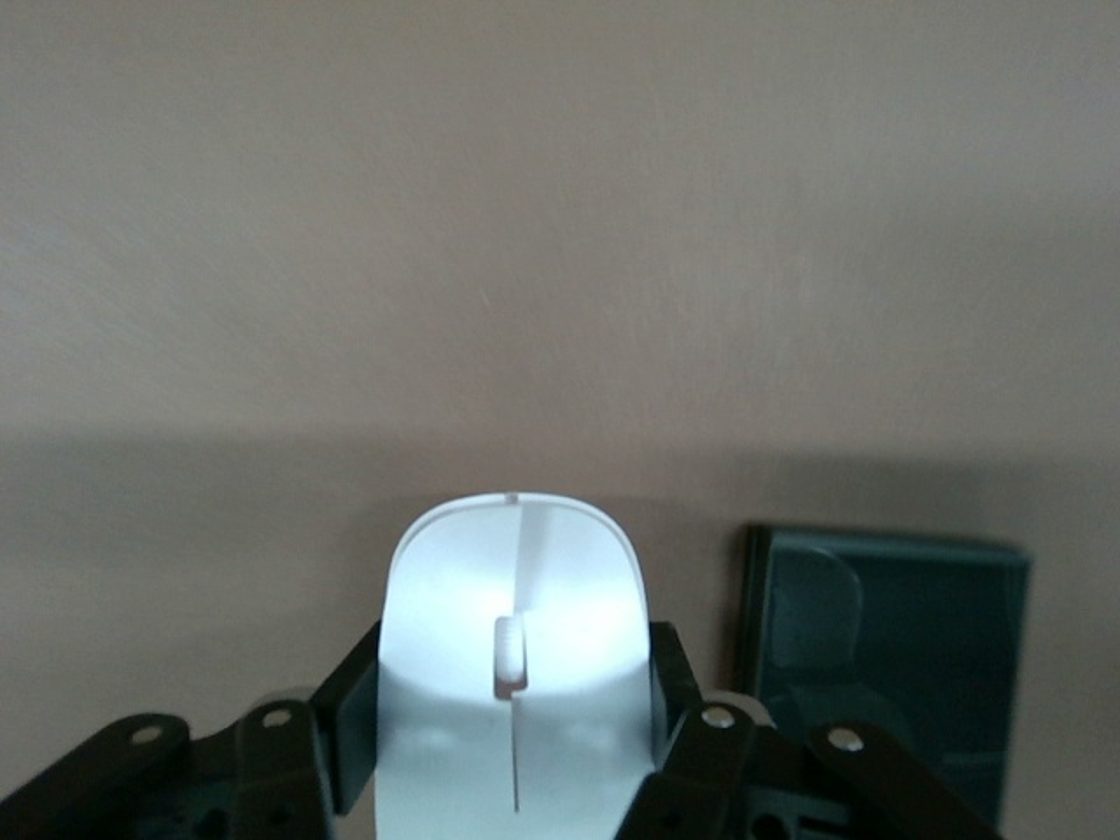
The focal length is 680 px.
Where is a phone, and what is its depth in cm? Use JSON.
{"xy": [884, 664], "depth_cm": 16.5}
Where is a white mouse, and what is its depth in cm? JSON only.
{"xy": [511, 685], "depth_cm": 13.7}
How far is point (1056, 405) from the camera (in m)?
0.180
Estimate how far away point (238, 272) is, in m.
0.167
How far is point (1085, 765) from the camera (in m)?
0.185
